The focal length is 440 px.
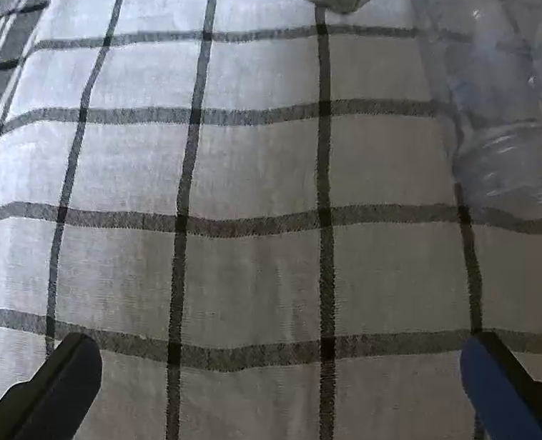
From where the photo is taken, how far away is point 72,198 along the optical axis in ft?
0.629

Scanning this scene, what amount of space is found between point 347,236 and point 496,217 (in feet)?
0.213

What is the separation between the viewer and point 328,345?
0.160m

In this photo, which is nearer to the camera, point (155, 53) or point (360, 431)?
point (360, 431)

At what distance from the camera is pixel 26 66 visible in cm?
22.5

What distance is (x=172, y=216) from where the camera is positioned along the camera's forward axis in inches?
7.24

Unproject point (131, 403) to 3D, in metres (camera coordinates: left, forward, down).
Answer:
(0.056, 0.160, 0.074)

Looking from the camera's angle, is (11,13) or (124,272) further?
(11,13)

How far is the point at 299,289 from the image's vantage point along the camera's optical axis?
16.8cm

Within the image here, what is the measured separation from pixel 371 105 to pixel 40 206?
16.3 centimetres

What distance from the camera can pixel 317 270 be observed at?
170mm

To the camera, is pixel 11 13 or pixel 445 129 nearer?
pixel 445 129

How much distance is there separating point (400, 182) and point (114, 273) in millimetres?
126

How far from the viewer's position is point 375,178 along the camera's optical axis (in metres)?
0.180

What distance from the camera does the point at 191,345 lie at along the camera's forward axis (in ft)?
0.544

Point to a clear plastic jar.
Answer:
(500, 61)

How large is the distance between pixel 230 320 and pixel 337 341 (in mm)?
42

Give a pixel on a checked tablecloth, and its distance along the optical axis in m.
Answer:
[213, 170], 0.189 m

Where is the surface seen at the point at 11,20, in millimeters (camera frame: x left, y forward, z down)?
(181, 243, -137)
